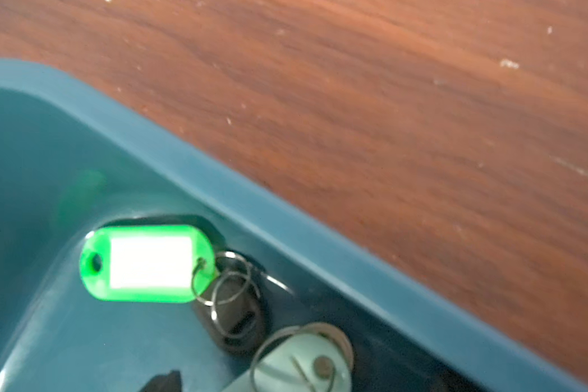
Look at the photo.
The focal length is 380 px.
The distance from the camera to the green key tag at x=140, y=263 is 11 cm.
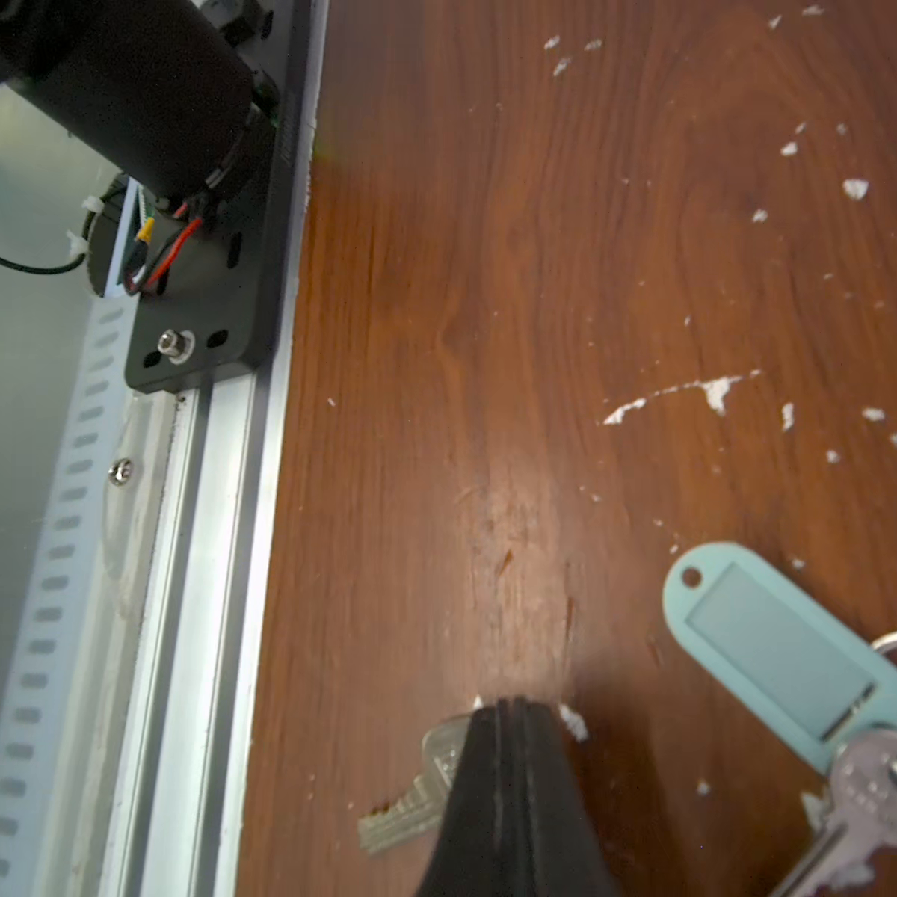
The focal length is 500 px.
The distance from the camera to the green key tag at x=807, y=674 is 9 cm.
